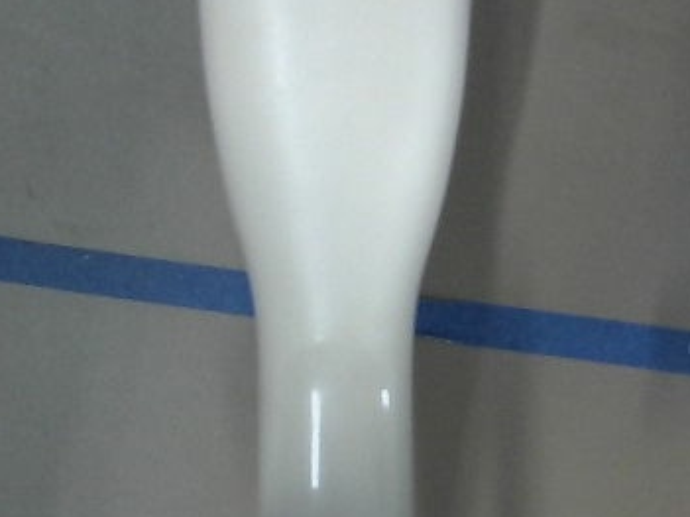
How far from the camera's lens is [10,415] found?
0.649 ft

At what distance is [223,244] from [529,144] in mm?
66

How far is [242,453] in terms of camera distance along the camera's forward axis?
0.660ft

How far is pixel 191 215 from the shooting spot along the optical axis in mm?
186

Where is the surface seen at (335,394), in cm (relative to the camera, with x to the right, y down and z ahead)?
(-0.2, 2.1, 14.0)

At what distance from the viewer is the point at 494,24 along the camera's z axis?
0.588 ft

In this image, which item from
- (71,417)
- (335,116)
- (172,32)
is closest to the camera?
(335,116)

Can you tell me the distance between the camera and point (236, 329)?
0.193 meters

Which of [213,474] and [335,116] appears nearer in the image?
[335,116]

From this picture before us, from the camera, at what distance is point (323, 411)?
0.141 metres

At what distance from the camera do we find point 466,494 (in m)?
0.207

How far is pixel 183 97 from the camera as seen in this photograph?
179 mm

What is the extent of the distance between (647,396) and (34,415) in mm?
134

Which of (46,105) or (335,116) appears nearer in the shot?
(335,116)

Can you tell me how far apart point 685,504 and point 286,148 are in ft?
0.443

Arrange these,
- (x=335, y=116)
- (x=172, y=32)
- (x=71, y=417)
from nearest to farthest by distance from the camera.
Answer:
(x=335, y=116)
(x=172, y=32)
(x=71, y=417)

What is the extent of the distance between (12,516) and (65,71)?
10.1 cm

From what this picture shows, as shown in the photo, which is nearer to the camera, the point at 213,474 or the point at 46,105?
the point at 46,105

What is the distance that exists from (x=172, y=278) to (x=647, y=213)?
0.100 metres

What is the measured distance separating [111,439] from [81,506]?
18 millimetres

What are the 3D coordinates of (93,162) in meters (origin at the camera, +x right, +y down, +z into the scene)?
(-0.051, -0.020, 0.183)

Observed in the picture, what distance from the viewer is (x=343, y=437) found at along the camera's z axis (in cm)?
14.1

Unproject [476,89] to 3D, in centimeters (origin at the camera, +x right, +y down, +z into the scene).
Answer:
(2.6, -3.4, 18.3)
